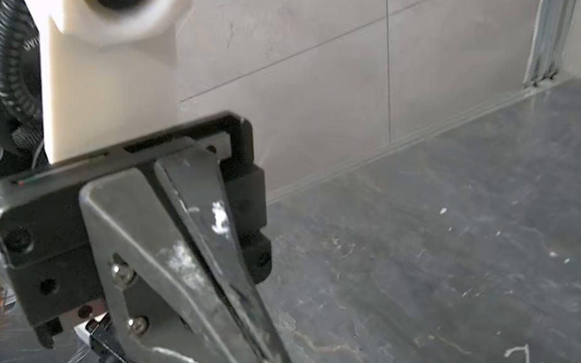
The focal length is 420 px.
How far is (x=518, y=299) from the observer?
517mm

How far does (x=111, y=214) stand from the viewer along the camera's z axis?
0.390ft

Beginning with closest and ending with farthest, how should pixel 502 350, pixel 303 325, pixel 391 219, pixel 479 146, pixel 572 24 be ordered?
pixel 502 350
pixel 303 325
pixel 391 219
pixel 479 146
pixel 572 24

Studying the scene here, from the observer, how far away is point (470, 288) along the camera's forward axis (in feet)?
1.761

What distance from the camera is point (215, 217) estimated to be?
129 mm

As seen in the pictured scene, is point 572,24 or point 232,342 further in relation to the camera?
point 572,24

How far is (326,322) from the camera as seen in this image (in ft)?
1.730

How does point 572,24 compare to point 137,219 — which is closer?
point 137,219

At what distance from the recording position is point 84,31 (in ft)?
0.338

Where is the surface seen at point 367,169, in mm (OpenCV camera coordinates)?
(117, -15, 735)

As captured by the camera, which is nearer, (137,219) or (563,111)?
(137,219)

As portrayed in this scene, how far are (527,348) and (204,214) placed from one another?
0.461 meters

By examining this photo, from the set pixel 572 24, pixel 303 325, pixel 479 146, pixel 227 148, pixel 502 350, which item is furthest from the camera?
pixel 572 24

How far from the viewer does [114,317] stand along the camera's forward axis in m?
0.139

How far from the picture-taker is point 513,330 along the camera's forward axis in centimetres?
49.1

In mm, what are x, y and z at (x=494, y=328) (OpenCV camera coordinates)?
(213, 152, 495)

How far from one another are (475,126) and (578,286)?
1.028 ft

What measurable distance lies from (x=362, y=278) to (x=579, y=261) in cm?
23.5

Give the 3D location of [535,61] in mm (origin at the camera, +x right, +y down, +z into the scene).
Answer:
(419, -193, 871)

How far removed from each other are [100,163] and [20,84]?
0.221 ft

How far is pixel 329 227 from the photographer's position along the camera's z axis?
25.57 inches

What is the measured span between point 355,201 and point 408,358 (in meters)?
0.256
